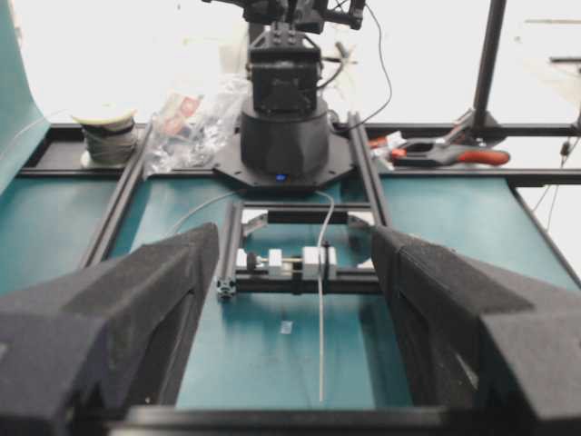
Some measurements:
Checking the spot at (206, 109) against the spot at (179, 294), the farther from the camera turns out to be the spot at (206, 109).
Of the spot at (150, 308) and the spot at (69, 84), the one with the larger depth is the spot at (69, 84).
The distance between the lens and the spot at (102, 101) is 87 cm.
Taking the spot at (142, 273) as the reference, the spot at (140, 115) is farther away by 85 cm.
